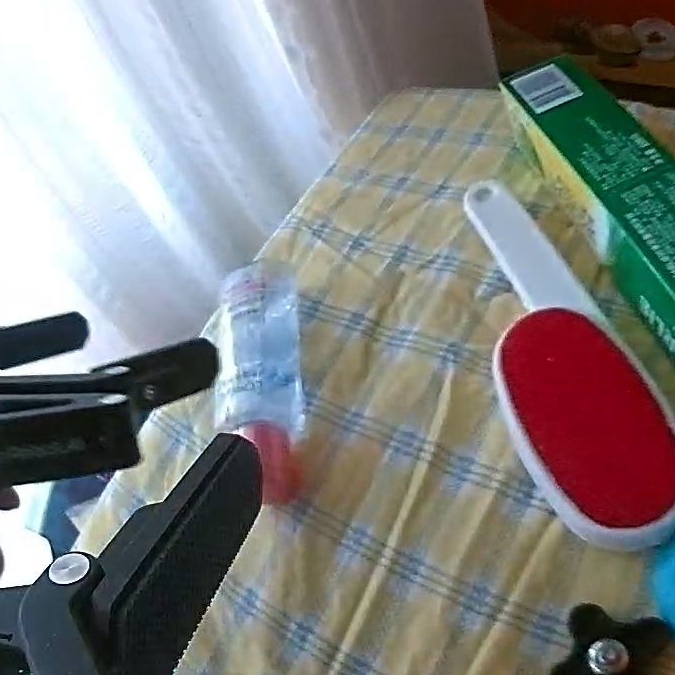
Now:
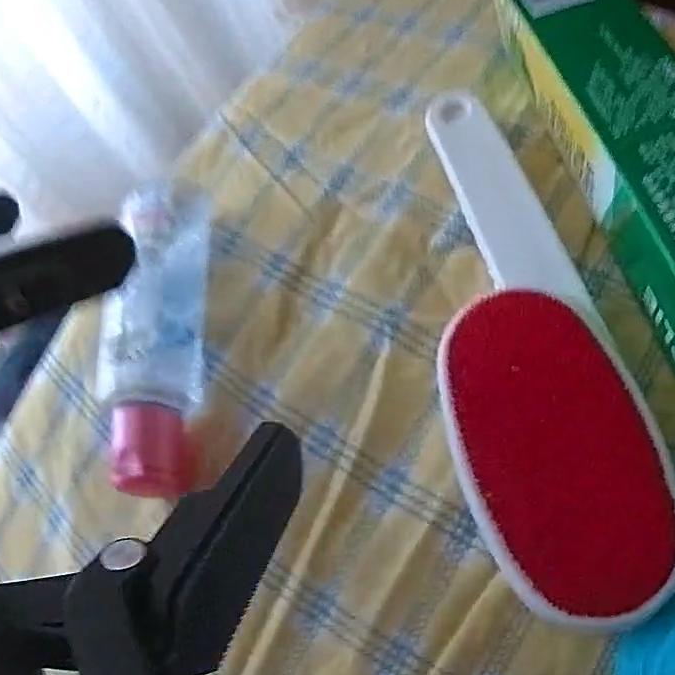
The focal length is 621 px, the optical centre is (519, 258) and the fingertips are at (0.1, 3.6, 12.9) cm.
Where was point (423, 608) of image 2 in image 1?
[496, 556]
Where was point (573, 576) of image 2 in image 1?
[609, 501]
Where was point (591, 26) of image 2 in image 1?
[579, 116]
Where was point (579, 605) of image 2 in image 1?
[615, 520]
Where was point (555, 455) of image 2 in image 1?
[585, 424]
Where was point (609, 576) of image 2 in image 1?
[636, 498]
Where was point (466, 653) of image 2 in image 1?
[533, 589]
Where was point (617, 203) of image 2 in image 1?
[612, 239]
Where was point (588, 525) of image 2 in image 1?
[616, 472]
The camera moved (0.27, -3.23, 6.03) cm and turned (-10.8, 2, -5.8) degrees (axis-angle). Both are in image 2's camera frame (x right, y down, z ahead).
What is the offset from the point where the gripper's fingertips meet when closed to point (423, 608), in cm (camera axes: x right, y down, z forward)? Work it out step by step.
In image 1: (496, 556)
Lens distortion: too large to triangulate
Depth by eye ≈ 14.3 cm
Right of the camera ≈ -2.5 cm
Down from the camera ≈ 9.2 cm
From the fingertips = (right, down, depth) − fingertips = (-2.5, 9.2, 14.3) − (0.1, 3.6, 12.9) = (-2.6, 5.6, 1.4) cm
Between the fingers? no
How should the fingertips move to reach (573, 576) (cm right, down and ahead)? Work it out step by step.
In image 1: (609, 501)
Lens distortion: noticeable, but triangulation still works here
Corrected for the turn = (609, 501) rotated by (10.8, -2, 5.8) degrees = (565, 380)
Disparity in y = 380 − 576 = -196 px
Pixels from centre = 380 − 258 = 122 px
Depth = (focal length × move down − pixels from centre × move ahead) ÷ disparity = (621 × (-3.23) − 122 × 6.03) ÷ (-196) = (-2005.83 − 735.66) ÷ (-196) = -2741.49 ÷ (-196) = 14.0 cm
Right of the camera ≈ 1.4 cm
Down from the camera ≈ 7.9 cm
From the fingertips = (right, down, depth) − fingertips = (1.4, 7.9, 14.0) − (0.1, 3.6, 12.9) = (1.3, 4.3, 1.1) cm
Between the fingers? no
